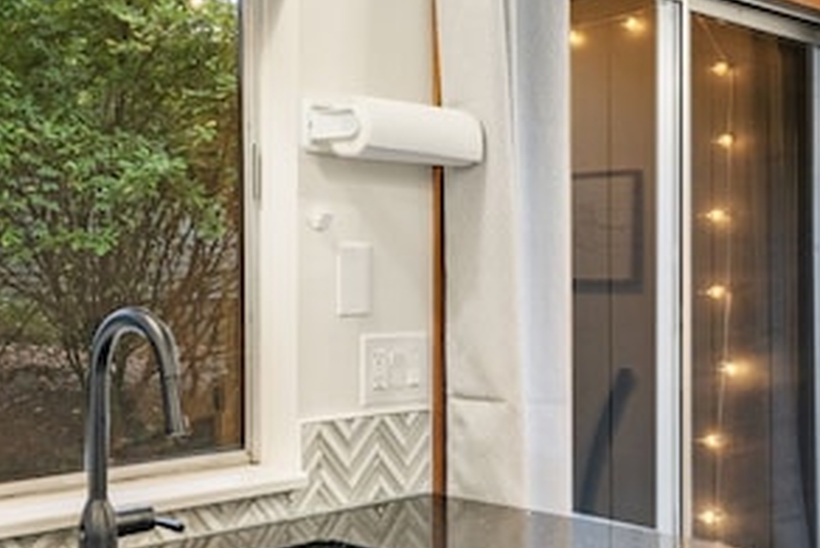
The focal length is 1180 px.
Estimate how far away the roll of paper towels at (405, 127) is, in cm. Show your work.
Edges: (304, 123), (484, 140)
Actual size ≈ 30.8 cm
Apparent size = √((484 − 304)² + (140 − 123)²) = 181 px
Depth = focal length × actual size ÷ apparent size = 1180 × 30.8 ÷ 181 = 200.8 cm
